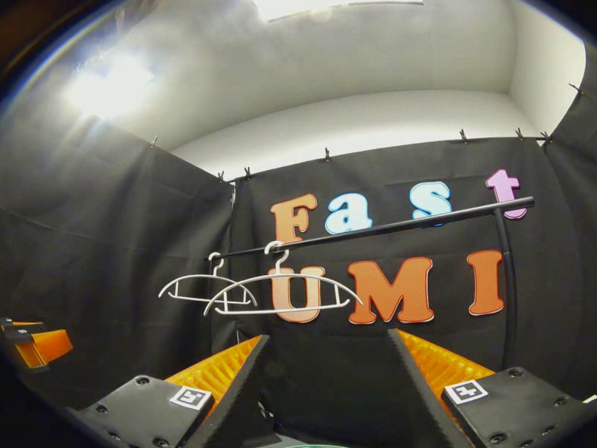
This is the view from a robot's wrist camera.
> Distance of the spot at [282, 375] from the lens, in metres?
The camera is 1.043 m from the spot at [282, 375].
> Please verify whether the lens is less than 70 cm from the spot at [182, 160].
no
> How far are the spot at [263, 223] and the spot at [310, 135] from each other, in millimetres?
Just about 1432 mm.
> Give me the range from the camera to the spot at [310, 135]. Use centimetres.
Roughly 238.4 cm.
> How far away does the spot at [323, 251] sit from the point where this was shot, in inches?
Its depth is about 47.0 in.
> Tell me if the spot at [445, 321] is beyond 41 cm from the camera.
yes
